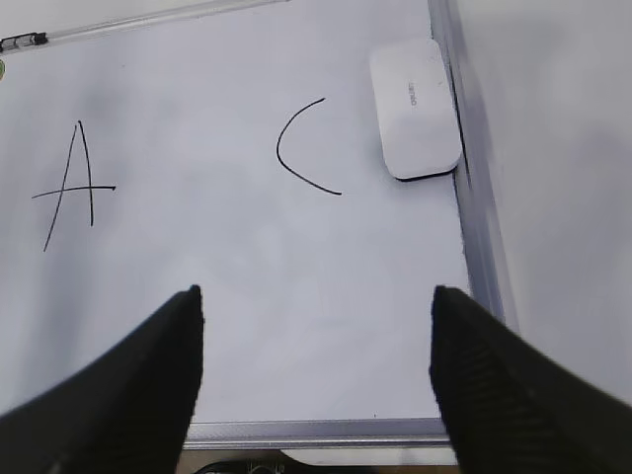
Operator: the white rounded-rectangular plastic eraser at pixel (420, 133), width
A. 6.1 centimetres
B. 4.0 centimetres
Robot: A.
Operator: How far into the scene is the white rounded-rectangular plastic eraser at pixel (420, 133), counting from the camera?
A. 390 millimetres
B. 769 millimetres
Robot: A.
